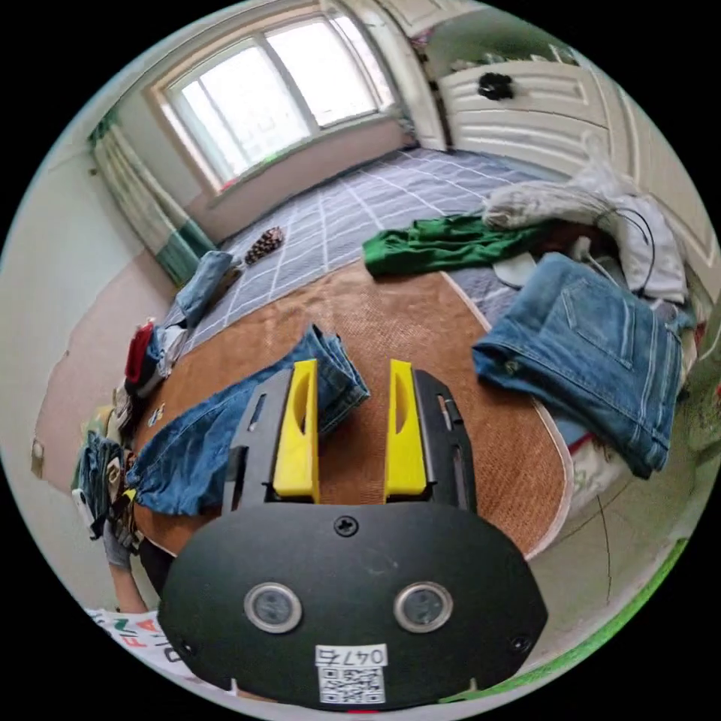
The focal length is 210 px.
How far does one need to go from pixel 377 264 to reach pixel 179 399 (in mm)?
659

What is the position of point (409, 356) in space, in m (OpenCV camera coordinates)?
(0.070, -0.016, 0.309)

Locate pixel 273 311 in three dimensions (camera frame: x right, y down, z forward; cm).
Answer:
(-23.4, -14.7, 51.5)

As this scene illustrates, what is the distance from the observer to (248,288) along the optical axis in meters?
0.664

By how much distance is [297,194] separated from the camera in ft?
4.350

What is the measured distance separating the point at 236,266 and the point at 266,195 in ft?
3.568

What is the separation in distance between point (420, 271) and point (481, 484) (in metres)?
0.378

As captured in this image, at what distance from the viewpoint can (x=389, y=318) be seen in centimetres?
36.1

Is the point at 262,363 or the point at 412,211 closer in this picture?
the point at 262,363

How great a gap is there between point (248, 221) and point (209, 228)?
0.362 metres

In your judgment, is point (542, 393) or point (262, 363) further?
point (262, 363)

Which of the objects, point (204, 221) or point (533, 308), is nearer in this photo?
point (533, 308)

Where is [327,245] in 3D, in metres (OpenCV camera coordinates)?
(-0.114, -0.397, 0.616)

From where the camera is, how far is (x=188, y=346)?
0.625 metres

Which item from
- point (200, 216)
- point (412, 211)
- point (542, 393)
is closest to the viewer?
point (542, 393)

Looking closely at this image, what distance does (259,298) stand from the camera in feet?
1.922

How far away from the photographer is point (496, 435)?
213 millimetres

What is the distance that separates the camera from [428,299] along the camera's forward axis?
13.86 inches

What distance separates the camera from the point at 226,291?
2.421ft

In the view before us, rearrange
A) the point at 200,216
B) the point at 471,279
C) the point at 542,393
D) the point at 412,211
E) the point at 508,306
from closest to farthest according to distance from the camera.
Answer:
the point at 542,393
the point at 508,306
the point at 471,279
the point at 412,211
the point at 200,216

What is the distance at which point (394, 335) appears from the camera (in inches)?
13.40

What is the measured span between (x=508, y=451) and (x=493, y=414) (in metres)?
0.050

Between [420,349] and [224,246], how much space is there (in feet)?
6.198
